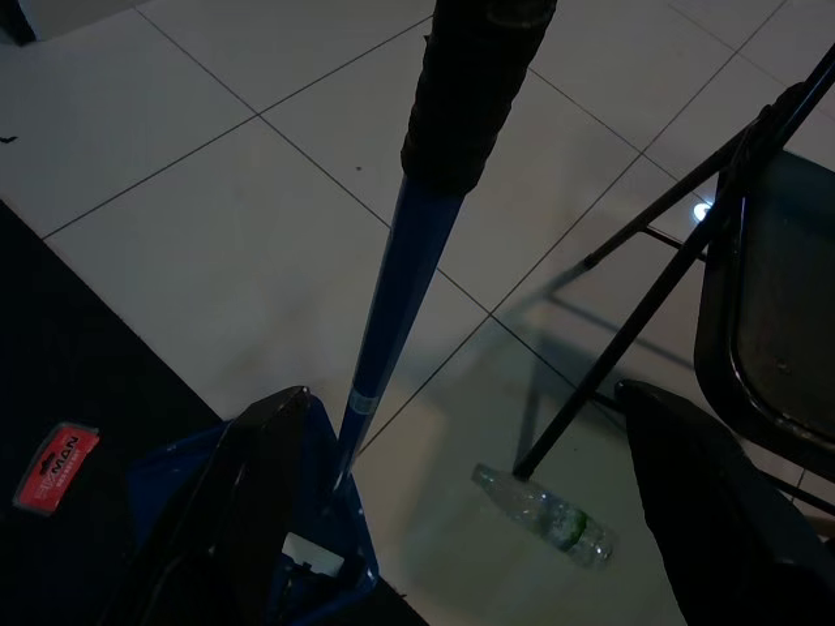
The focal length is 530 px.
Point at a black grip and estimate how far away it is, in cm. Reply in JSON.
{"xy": [483, 46], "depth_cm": 5.7}
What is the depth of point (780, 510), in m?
0.068
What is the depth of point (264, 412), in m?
0.090
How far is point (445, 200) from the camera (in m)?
0.083
